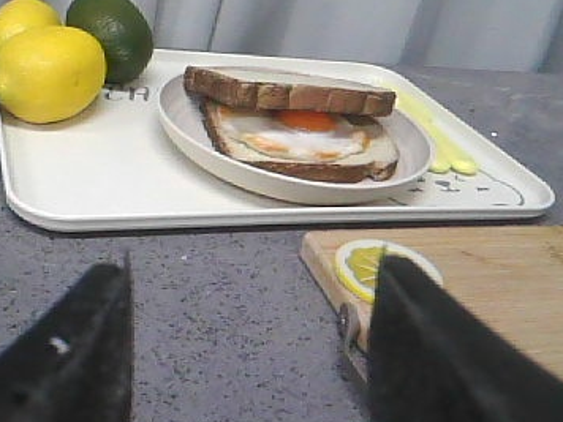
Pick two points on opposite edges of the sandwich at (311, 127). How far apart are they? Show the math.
Real span ~ 13.8 cm
Endpoints: (201, 112), (389, 138)
Span in the image = sqrt((389 - 201)**2 + (138 - 112)**2) = 190 px
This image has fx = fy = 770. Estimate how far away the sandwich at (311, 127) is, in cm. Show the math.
Distance = focal length * real span / span in the image = 770 * 13.8 / 190 = 55.9 cm
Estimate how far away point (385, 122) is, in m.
0.585
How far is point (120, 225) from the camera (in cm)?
42.2
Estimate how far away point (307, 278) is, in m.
0.423
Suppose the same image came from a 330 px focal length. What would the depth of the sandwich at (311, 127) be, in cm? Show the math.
Distance = focal length * real span / span in the image = 330 * 13.8 / 190 = 24.0 cm
